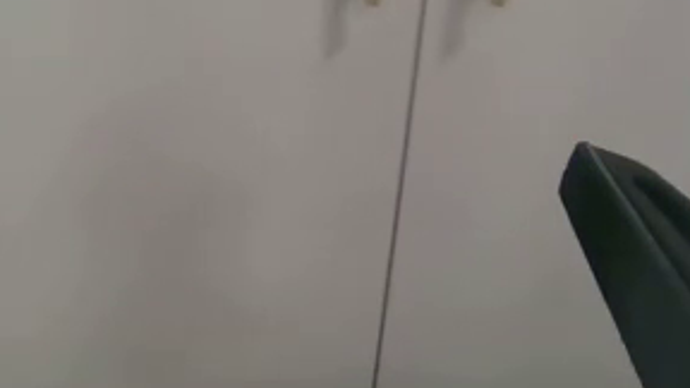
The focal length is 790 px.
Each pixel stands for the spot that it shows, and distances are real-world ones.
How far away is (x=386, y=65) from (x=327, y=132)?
67 mm

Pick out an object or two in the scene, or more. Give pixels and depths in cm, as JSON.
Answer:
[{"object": "pale double cabinet doors", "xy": [173, 82], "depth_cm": 55.5}]

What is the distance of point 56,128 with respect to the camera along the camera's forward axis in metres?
0.560

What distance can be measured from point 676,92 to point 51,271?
515 mm

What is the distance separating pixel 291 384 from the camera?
29.25 inches

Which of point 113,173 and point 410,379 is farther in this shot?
point 410,379

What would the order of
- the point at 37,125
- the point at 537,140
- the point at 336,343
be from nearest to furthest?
1. the point at 37,125
2. the point at 537,140
3. the point at 336,343

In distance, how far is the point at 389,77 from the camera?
1.906 feet

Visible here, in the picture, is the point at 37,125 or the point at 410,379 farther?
the point at 410,379

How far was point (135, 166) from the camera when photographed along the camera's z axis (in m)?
0.588

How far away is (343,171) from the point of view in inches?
24.37

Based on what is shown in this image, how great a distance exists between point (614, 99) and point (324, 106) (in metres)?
0.220

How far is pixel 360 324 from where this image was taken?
28.03 inches

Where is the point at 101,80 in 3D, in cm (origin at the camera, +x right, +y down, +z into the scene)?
(-17.5, -8.3, 54.5)

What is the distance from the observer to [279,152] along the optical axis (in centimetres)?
60.0

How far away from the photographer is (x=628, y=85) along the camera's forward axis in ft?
2.024

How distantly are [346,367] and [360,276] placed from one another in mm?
111

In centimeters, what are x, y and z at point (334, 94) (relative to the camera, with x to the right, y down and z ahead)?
(-0.9, -7.4, 58.1)
